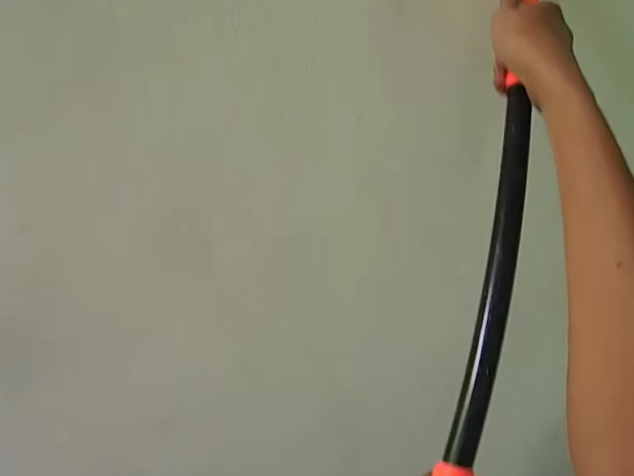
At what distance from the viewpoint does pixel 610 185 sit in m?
0.27

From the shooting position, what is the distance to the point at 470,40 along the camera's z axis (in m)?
0.52

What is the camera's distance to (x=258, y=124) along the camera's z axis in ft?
1.80

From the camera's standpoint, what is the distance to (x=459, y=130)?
1.838 feet

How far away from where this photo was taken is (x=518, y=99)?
364mm

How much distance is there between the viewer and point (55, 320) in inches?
24.54

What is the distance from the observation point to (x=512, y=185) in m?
0.34

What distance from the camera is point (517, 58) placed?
1.100ft

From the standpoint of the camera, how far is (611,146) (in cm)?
27.7
